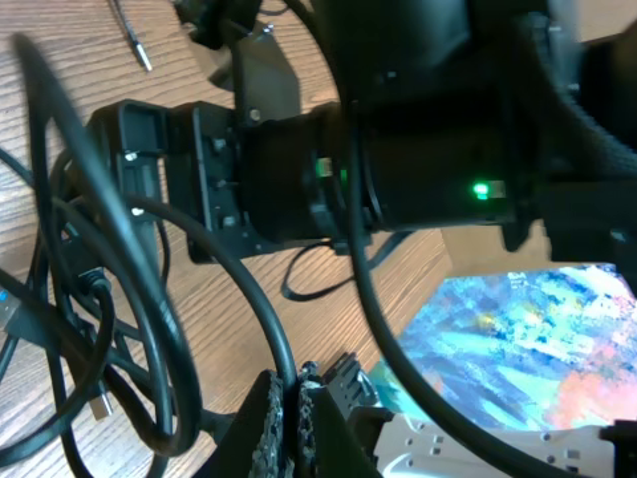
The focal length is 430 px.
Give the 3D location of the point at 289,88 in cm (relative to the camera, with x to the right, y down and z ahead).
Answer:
(-1.5, -7.8, 22.2)

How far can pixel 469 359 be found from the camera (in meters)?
1.034

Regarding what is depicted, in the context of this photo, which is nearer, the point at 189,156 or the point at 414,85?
the point at 414,85

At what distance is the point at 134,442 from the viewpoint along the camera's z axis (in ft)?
1.327

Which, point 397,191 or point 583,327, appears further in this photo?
point 583,327

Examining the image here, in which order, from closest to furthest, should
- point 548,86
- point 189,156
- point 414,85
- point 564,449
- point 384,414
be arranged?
point 548,86 < point 414,85 < point 189,156 < point 564,449 < point 384,414

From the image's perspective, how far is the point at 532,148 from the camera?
0.132 meters

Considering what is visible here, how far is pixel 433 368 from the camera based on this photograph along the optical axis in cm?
110.6

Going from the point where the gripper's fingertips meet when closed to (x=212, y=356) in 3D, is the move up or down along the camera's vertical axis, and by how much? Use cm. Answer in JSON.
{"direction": "down", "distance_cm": 9.9}

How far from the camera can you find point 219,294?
50.1 cm

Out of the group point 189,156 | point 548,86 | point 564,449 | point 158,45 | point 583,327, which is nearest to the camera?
point 548,86

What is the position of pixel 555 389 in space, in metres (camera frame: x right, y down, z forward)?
(0.497, 0.317, 0.926)

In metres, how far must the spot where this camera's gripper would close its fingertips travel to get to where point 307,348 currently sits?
0.512

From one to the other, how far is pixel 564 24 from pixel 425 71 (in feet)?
0.128

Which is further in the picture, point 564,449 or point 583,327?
point 583,327

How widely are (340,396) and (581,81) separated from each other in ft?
1.718

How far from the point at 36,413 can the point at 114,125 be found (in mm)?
314

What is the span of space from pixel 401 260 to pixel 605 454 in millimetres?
532

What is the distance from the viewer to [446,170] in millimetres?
147

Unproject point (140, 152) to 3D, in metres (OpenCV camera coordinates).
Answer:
(-0.070, -0.034, 0.164)

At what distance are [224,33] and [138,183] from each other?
8.1 cm

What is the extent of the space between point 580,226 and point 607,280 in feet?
2.660

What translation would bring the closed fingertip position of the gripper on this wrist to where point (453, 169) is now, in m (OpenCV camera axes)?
(0.051, -0.057, 0.051)

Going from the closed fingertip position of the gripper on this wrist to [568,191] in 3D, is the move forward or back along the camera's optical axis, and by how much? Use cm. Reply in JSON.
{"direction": "forward", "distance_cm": 2.2}

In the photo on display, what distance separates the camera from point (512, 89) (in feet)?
0.419

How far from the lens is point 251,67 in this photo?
0.195 metres

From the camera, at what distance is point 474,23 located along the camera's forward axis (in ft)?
0.408
